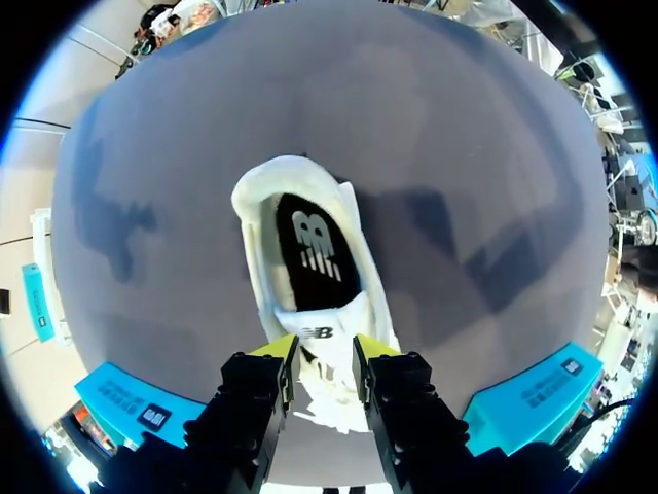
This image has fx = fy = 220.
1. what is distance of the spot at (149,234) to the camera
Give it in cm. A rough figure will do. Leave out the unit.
21
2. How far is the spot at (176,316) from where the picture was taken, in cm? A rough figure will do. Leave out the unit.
23
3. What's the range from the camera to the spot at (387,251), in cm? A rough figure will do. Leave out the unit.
21
